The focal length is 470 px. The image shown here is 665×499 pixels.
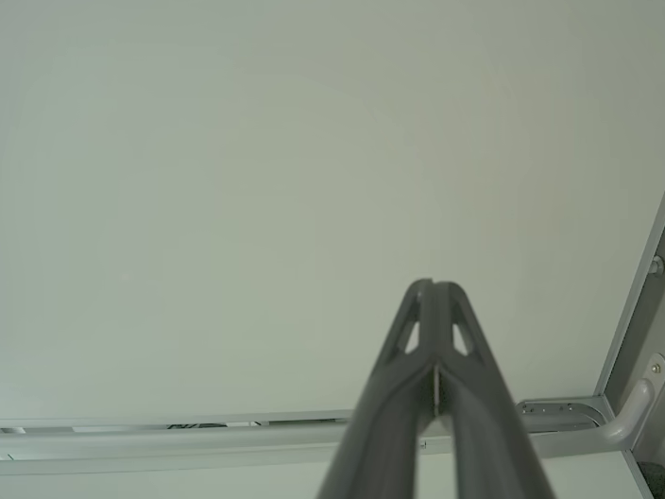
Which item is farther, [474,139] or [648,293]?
[648,293]

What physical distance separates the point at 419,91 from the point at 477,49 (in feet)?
0.27

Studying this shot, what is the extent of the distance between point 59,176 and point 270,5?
0.35 m

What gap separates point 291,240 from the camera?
27.10 inches

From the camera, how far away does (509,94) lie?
550mm

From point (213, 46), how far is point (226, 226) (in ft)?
0.77

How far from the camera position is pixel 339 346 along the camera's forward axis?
31.25 inches

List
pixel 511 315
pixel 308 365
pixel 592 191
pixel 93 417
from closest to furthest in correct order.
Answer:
1. pixel 592 191
2. pixel 511 315
3. pixel 308 365
4. pixel 93 417

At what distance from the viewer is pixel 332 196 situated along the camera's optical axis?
0.65 meters

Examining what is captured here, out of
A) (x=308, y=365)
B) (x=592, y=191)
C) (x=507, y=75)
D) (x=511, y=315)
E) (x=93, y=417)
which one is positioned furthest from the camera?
(x=93, y=417)

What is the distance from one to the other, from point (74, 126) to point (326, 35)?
32.3 cm

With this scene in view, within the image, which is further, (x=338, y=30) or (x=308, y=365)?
(x=308, y=365)

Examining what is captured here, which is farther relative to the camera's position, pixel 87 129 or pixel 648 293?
pixel 648 293

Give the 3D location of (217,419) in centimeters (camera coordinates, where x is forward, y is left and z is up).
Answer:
(89.9, 20.6, -31.3)

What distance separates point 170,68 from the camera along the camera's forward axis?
1.890 ft

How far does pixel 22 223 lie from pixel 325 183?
1.336 feet

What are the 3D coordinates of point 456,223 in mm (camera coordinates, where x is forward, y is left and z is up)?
(652, -180, 37)

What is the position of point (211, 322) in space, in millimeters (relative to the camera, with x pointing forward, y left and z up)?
(772, 185, -116)

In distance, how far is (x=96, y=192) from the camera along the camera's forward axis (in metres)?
0.66

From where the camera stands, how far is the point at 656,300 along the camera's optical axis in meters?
0.73

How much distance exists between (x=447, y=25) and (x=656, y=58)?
0.26 meters

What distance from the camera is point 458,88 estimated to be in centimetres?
55.4

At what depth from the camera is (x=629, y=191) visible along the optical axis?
59.5cm
